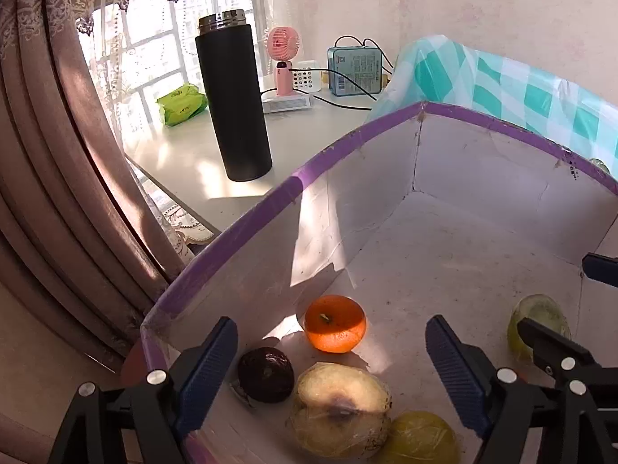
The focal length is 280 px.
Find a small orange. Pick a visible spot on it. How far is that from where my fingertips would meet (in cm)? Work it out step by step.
Where the fingertips would meet: at (332, 320), depth ≈ 13.1 cm
Small orange: at (334, 322), depth ≈ 18.7 cm
Forward = object depth − fingertip depth = 18.7 − 13.1 = 5.6 cm
Right of the fingertips ≈ 0.2 cm
Down from the fingertips ≈ 1.7 cm
Straight-line distance = √(forward² + right² + down²) = √(5.6² + 0.2² + 1.7²) = 5.9 cm
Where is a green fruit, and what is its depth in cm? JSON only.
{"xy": [419, 456], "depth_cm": 12.2}
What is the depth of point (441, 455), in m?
0.121
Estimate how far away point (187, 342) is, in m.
0.124
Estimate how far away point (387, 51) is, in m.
0.645
